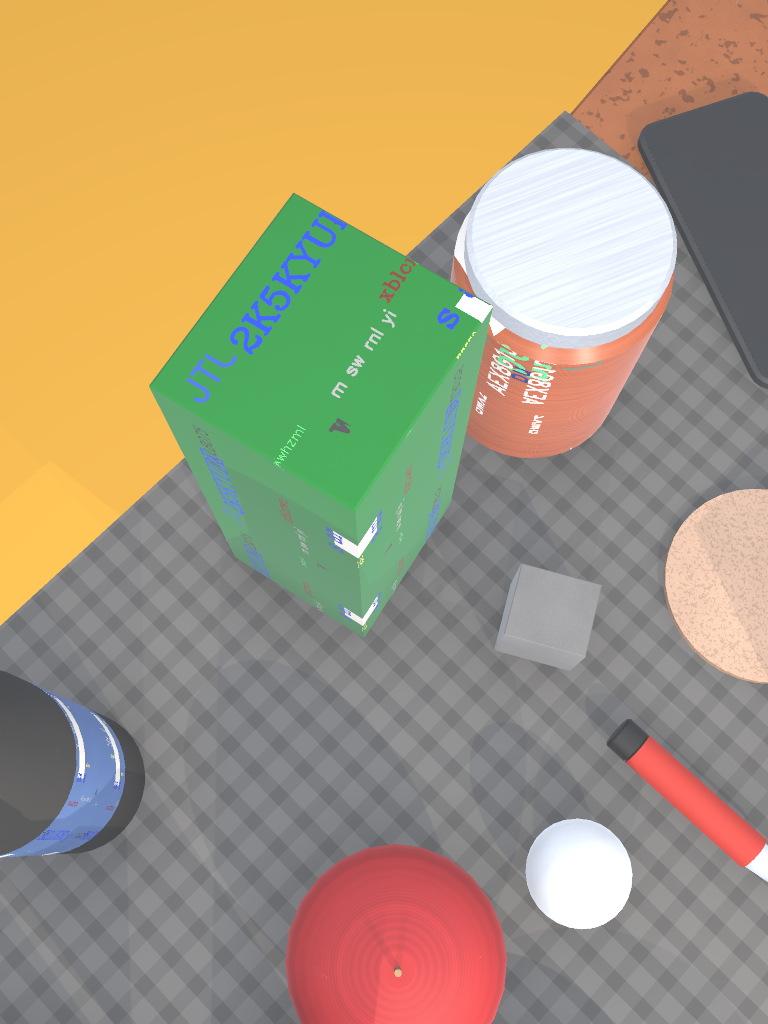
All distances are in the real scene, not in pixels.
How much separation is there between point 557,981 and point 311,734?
0.145 metres

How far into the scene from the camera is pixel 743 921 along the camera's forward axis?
1.544ft

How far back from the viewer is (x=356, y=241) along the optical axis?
33.1 cm

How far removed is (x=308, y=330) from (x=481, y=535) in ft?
0.705

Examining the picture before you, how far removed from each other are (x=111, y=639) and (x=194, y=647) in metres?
0.038

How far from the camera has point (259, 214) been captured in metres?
1.429

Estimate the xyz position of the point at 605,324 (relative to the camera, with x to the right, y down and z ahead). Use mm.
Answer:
(80, -67, 402)

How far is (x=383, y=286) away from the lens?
32.7 cm

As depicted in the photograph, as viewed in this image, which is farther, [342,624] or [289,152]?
[289,152]

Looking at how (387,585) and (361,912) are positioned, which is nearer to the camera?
(361,912)

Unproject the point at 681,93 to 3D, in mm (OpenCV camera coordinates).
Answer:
(156, -220, 586)

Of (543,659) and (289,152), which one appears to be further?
(289,152)

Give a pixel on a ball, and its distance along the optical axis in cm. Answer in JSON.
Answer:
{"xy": [579, 873], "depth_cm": 43.5}

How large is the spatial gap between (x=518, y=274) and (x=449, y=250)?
15.9 centimetres

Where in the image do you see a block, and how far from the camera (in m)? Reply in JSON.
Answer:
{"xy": [548, 617], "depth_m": 0.466}

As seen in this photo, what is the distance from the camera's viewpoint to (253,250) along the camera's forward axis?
0.330 m

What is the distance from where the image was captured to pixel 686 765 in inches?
19.23

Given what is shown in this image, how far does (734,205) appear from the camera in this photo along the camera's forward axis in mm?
557

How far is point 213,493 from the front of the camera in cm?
40.6
